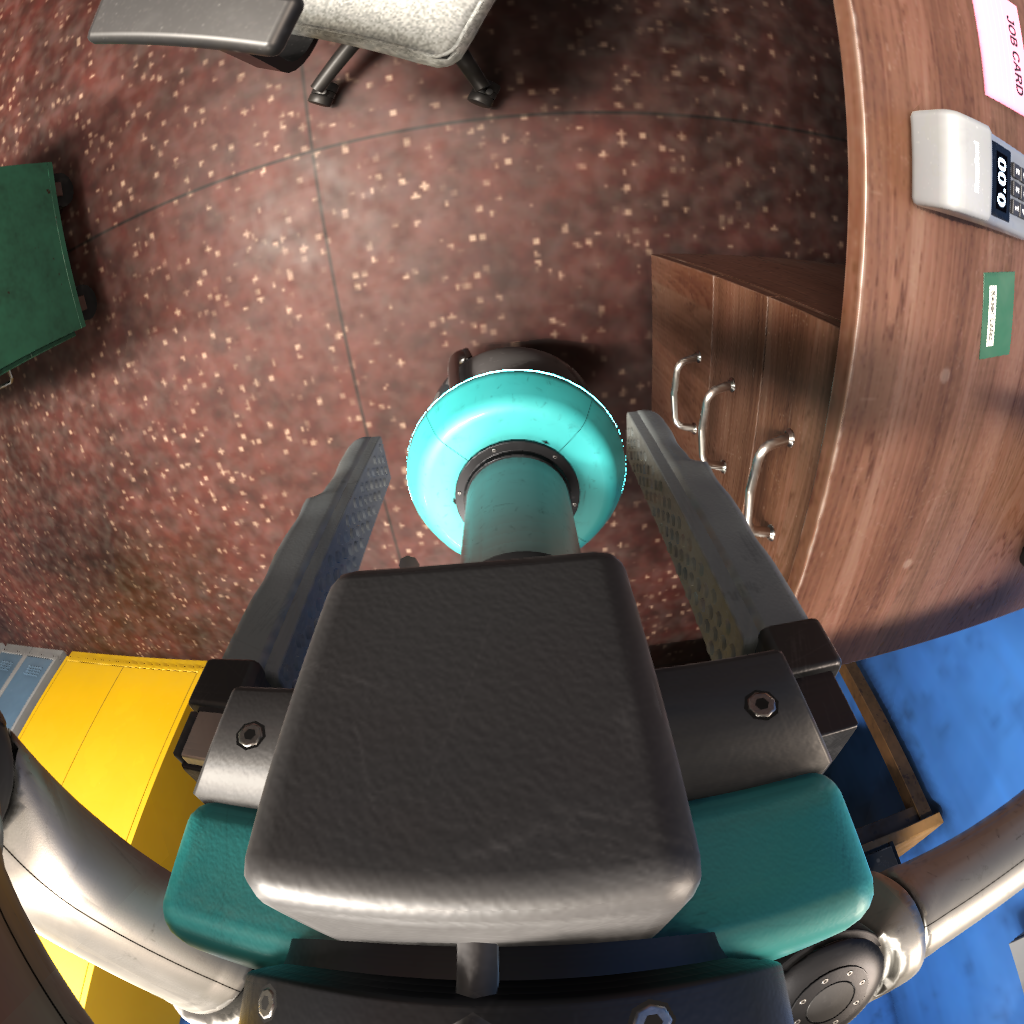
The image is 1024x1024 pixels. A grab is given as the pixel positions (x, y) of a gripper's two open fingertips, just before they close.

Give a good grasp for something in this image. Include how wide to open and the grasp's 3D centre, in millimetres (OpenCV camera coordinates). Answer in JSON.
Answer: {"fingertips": [[924, 105], [941, 218]], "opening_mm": 90, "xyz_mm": [312, -259, 216]}

